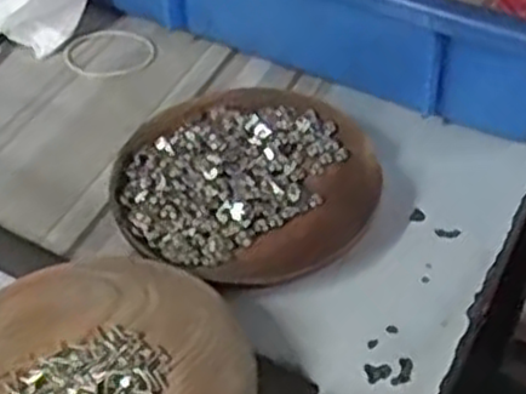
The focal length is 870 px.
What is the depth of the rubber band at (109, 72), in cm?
47.4
